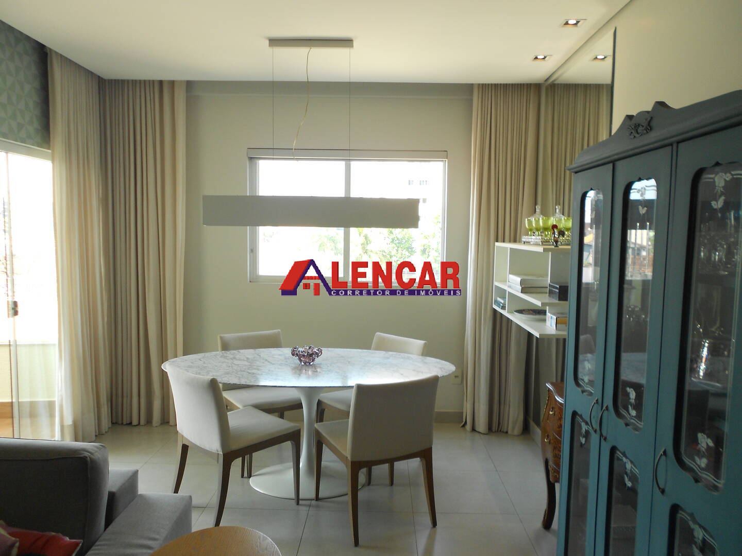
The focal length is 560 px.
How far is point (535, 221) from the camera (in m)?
4.11
